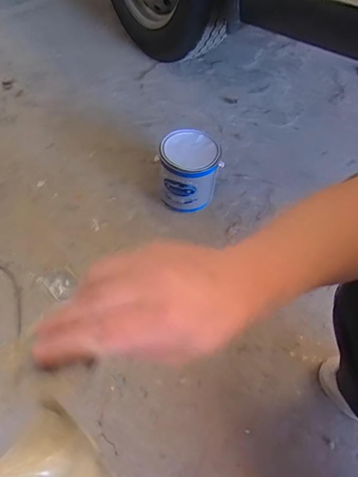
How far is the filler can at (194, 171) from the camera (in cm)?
93.3
